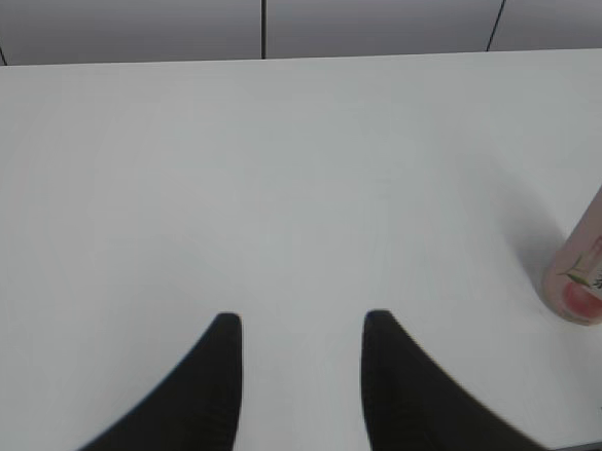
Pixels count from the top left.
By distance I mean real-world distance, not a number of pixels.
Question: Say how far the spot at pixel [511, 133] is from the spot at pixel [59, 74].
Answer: 47.9 centimetres

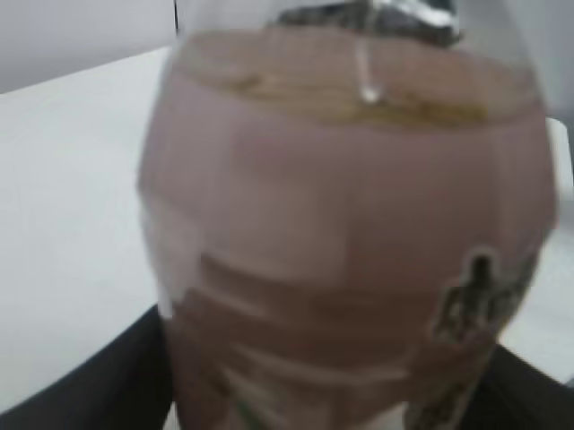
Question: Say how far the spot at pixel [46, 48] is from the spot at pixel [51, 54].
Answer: 0.8 centimetres

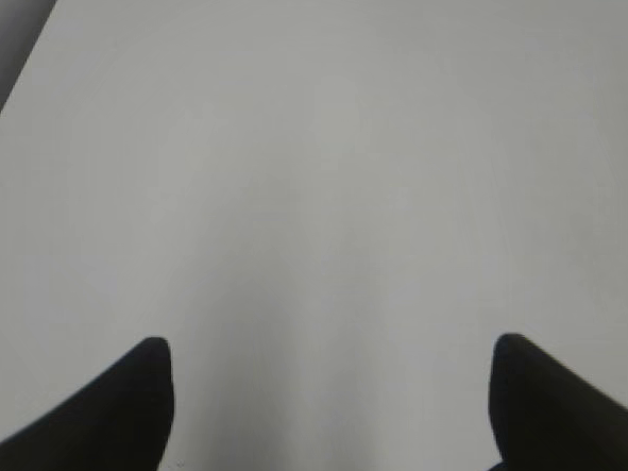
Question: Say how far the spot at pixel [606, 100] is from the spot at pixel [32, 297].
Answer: 44.0 centimetres

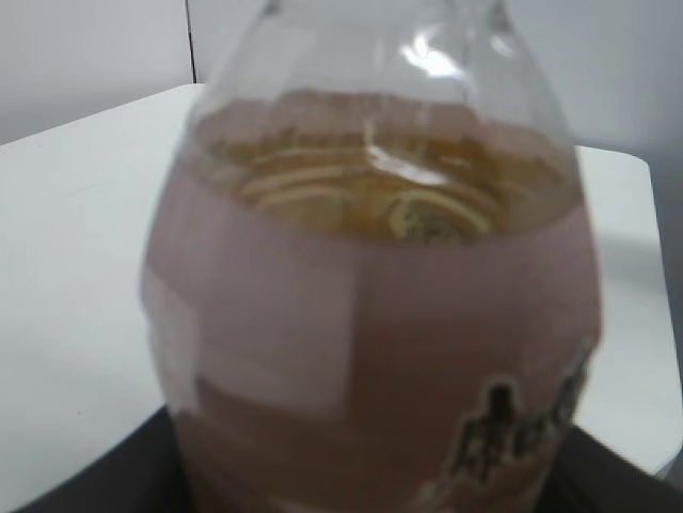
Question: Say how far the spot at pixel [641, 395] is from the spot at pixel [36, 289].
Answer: 28.0 centimetres

